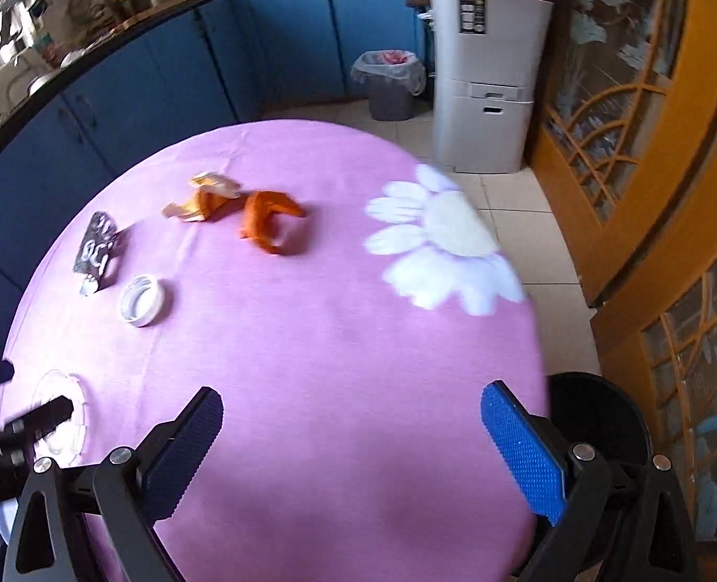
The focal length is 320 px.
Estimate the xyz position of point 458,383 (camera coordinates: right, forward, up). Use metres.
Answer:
(0.049, 0.150, -0.045)

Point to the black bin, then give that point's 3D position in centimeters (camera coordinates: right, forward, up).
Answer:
[604,411], at (27.6, 26.4, -13.3)

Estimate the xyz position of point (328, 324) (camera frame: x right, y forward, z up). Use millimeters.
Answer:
(-17, 177, -19)

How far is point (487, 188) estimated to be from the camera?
1.02 metres

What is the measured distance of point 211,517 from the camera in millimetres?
126

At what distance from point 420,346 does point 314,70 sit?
1561 millimetres

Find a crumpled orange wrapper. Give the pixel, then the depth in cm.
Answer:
(262, 222), 19.4 cm

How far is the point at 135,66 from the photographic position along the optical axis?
546 mm

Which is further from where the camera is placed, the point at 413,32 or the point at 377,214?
the point at 413,32

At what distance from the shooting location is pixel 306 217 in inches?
8.69

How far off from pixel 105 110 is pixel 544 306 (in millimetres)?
1228

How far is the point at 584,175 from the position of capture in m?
0.70

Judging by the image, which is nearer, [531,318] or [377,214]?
[531,318]

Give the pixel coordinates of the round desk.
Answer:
[331,348]

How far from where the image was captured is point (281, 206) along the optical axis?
8.25 inches

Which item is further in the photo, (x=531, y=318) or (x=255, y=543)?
(x=531, y=318)

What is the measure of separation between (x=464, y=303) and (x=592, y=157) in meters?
0.83

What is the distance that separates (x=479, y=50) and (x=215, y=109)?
37.32 inches

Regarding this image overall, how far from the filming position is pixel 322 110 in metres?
1.42

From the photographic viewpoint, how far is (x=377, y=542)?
115 millimetres
